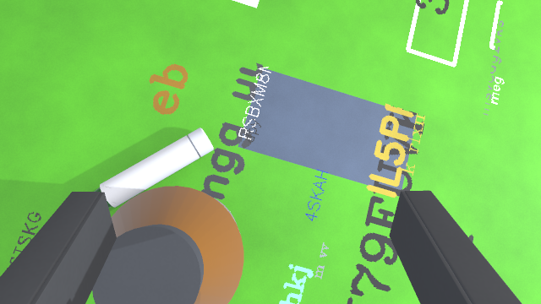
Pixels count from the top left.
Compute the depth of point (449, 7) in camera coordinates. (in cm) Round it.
29 centimetres.
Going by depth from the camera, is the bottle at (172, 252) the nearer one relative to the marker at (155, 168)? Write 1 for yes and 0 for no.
1
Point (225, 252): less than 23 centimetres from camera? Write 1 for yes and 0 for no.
1
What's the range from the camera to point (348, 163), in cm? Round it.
26 centimetres.
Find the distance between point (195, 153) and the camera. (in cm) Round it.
23 centimetres.
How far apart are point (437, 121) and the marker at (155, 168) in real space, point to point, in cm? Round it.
21 centimetres.
